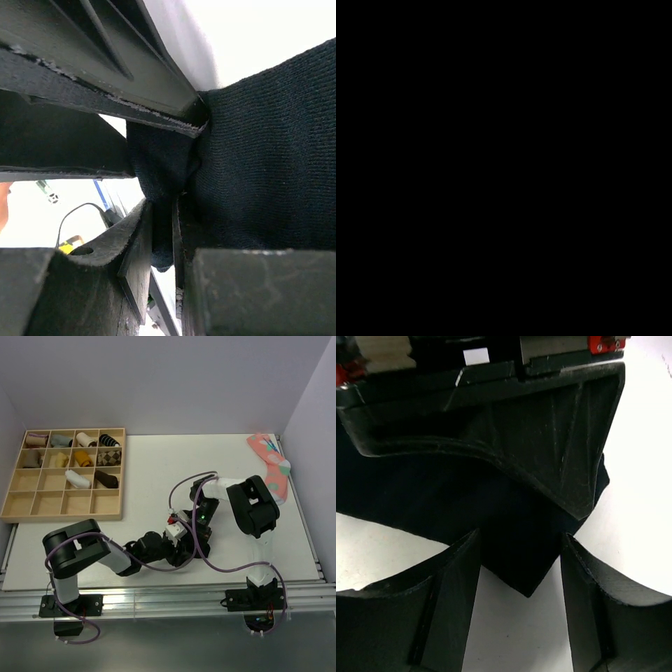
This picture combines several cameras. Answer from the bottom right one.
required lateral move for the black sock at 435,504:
left
